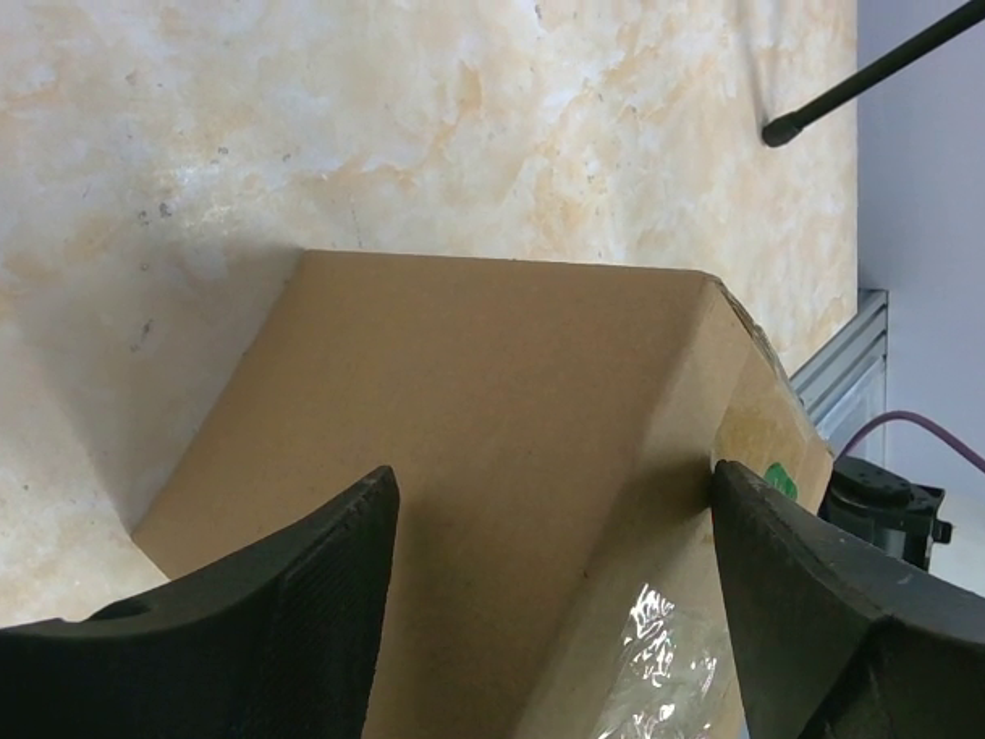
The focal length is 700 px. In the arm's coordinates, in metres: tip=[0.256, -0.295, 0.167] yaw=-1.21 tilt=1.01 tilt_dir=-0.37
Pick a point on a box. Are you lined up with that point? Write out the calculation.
Box: at (549, 387)
Where the gripper would land, going straight down: (247, 384)
Offset right in the image ≈ -0.002 m
Offset up in the image ≈ 0.020 m
Image right, in the arm's axes = (cos(yaw), sin(yaw)) = (cos(-1.21), sin(-1.21)) = (0.353, -0.936)
Image up, in the arm's axes = (-sin(yaw), cos(yaw)) = (0.936, 0.353)
Move = offset right · image right + offset up · image up = -0.002 · (0.353, -0.936) + 0.020 · (0.936, 0.353) = (0.018, 0.009) m
New position = tip + move = (0.256, -0.295) + (0.018, 0.009) = (0.274, -0.286) m
Distance to move = √(0.018² + 0.009²) = 0.02012 m
Lined up (within 0.02 m)? 0.02012 ≥ 0.02, so no
